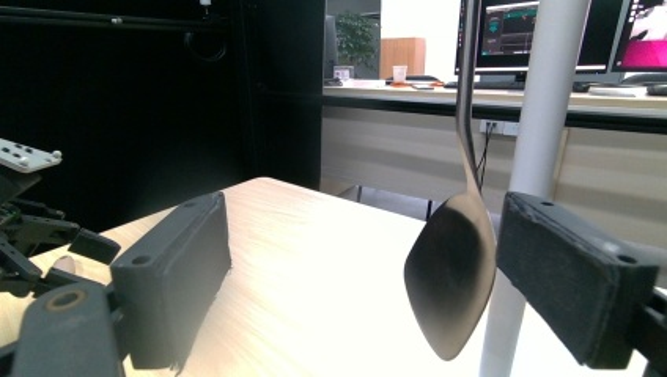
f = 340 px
### what is distance of the spoon near (452,283) to the camera
0.6 ft

### Q: distance between the spoon near (452,283) and the pole near (537,118)?
0.3 ft

### What's the depth to the pole near (537,118)?
0.5 ft

### I want to know how far the spot at (477,123) is from the spot at (368,112).
1.6 ft

